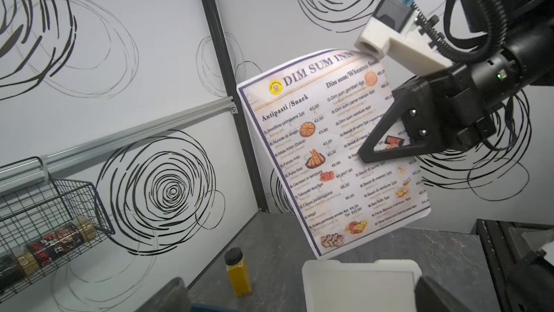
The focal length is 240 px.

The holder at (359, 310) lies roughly thirty-two centimetres from the fingertips.
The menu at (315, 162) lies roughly sixteen centimetres from the fingertips.
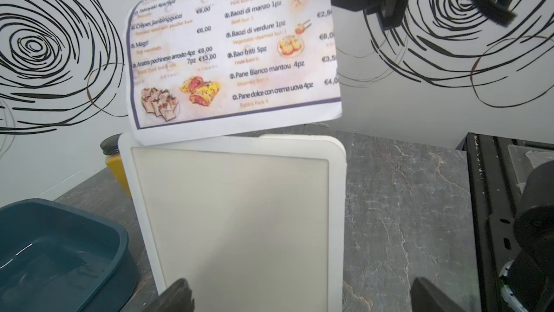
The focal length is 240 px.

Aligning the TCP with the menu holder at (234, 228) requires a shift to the left.
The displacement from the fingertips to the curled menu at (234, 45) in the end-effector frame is four centimetres to the left, eight centimetres up and nine centimetres forward.
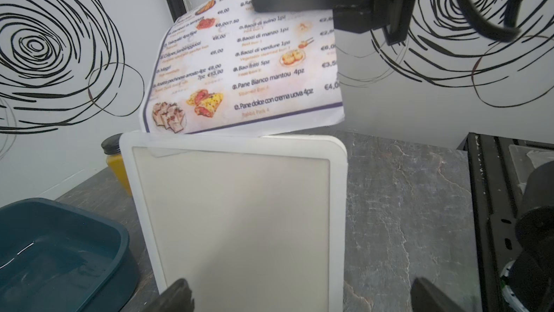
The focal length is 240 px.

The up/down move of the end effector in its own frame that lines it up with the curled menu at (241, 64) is six centimetres up.
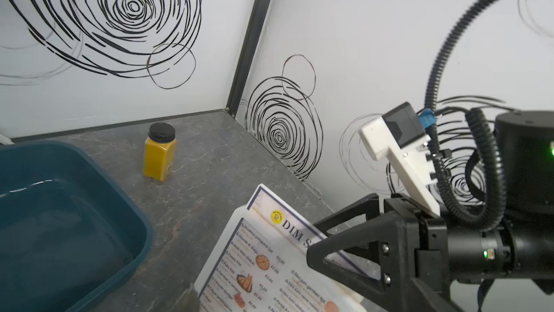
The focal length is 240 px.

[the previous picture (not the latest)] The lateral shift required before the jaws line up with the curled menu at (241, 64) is four centimetres to the left.
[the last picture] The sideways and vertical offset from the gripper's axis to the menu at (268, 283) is three centimetres to the left and fourteen centimetres down.
